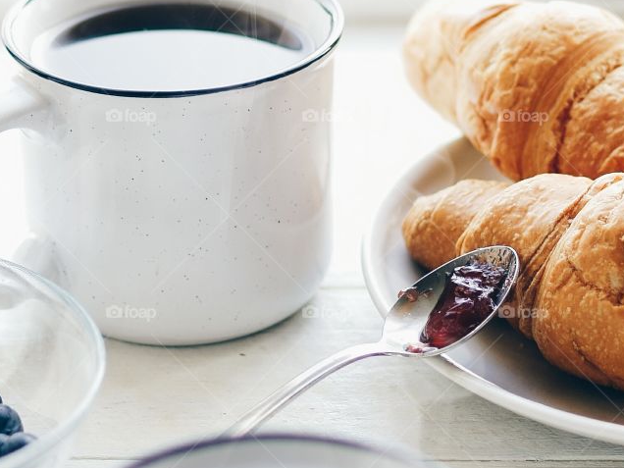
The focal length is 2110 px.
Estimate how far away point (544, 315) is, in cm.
53.6
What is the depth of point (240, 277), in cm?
55.7
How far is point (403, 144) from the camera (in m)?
0.691
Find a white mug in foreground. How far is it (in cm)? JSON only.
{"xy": [163, 164], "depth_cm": 54.0}
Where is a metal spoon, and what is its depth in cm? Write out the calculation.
Location: (394, 332)
Edge pixels: (222, 438), (516, 256)
Apparent span = sqrt((516 - 222)^2 + (438 - 256)^2) = 346 px
Physical span ≈ 8.9 cm
Depth = focal length * physical span / apparent span = 2110 * 8.9 / 346 = 54.3 cm
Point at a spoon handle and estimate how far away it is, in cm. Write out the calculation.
Location: (302, 385)
Edge pixels: (220, 436), (383, 341)
Apparent span = sqrt((383 - 220)^2 + (436 - 341)^2) = 189 px
Physical span ≈ 4.6 cm
Depth = focal length * physical span / apparent span = 2110 * 4.6 / 189 = 51.4 cm
